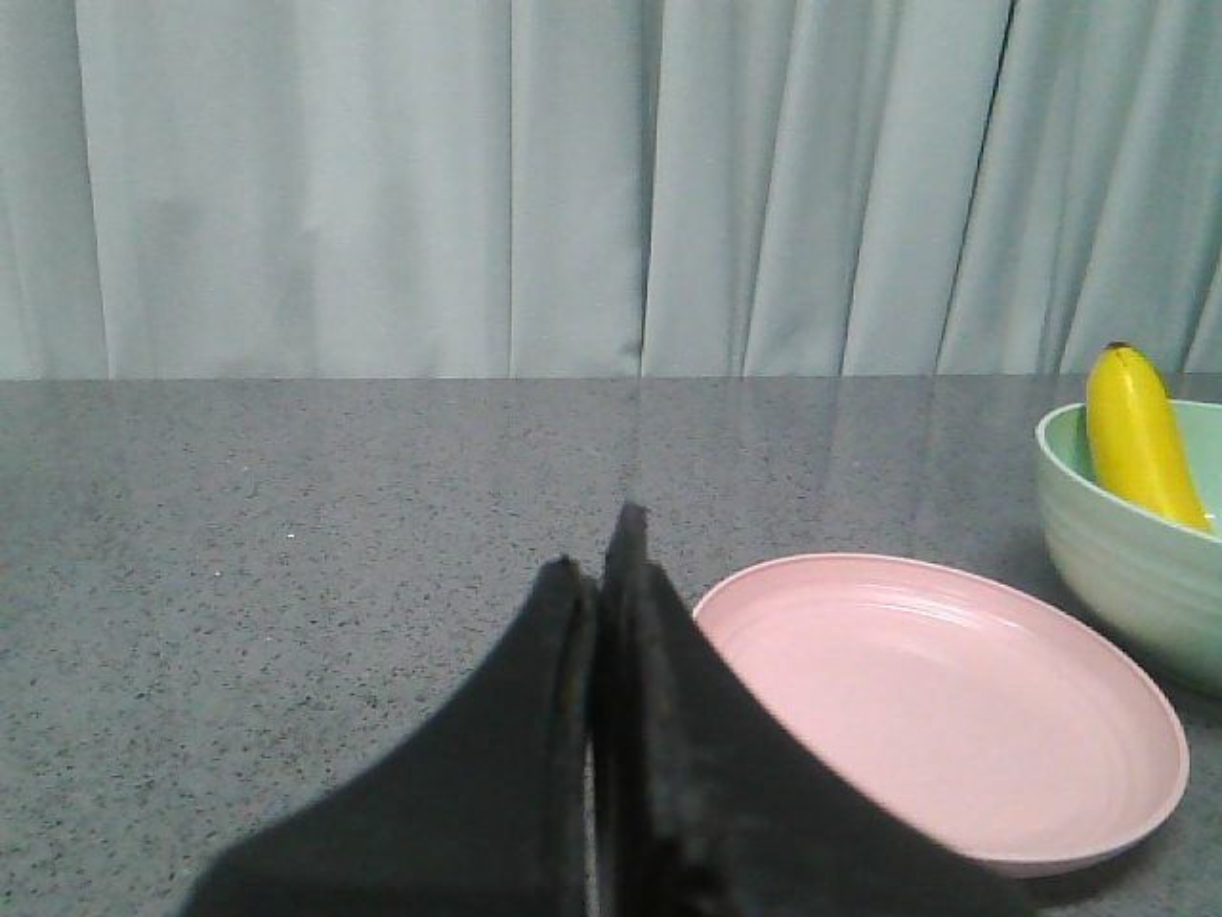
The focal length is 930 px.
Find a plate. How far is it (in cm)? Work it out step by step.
Position in the image: (955, 698)
Opposite edges: (757, 564), (1154, 829)
Size in pixels = √((1154 - 757)² + (829 - 564)²) = 477 px
Physical size ≈ 19.7 cm
Distance from the camera = focal length × physical size / size in pixels = 930 × 19.7 / 477 = 38.4 cm
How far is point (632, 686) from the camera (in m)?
0.094
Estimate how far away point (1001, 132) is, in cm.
80.9
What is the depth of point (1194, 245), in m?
0.879
